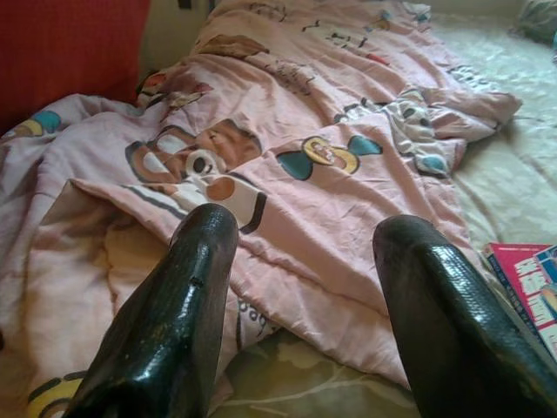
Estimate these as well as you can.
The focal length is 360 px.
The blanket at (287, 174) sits 42.6 centimetres from the camera.
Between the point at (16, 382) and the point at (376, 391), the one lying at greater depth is the point at (376, 391).
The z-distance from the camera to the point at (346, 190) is 41.4 centimetres.
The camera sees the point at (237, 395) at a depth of 28.6 centimetres.
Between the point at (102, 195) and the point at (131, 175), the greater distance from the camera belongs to the point at (131, 175).
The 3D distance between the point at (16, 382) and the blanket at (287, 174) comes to 30.9 centimetres.
